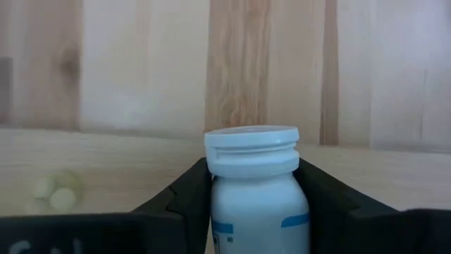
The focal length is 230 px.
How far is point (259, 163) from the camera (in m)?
0.082
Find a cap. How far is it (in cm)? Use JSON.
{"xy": [252, 153], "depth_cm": 8.4}
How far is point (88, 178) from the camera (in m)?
0.120
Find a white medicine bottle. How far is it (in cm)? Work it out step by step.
Pixel: (254, 204)
Opposite edges: (211, 195), (300, 188)
Span in the image = √((300 - 211)² + (195 - 188)²) = 89 px
Real span ≈ 3.3 cm
Depth = focal length · real span / span in the image = 230 · 3.3 / 89 = 8.5 cm
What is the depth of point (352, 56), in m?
0.182
